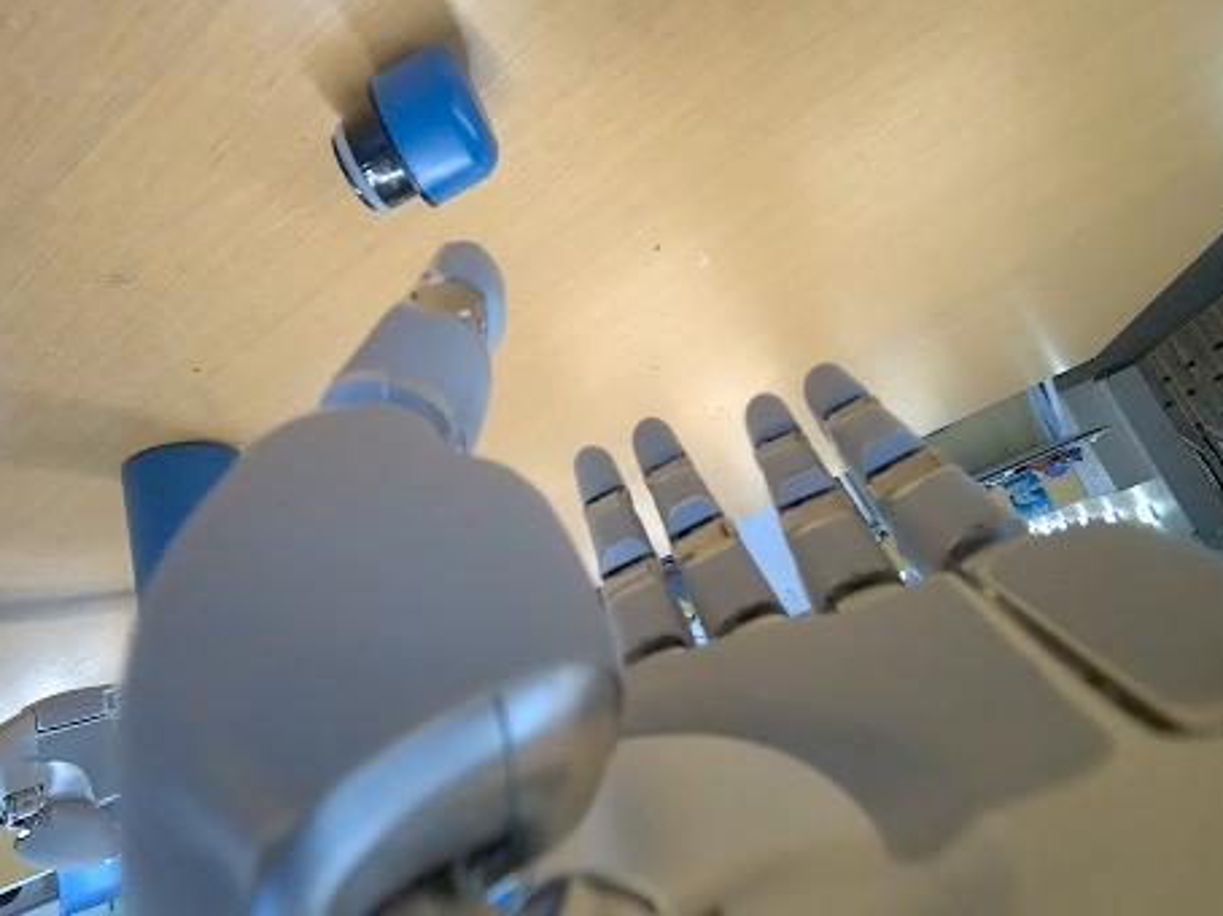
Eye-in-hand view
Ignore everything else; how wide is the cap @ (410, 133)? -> ~5.5 centimetres.
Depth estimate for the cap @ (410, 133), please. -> ~21.0 centimetres.
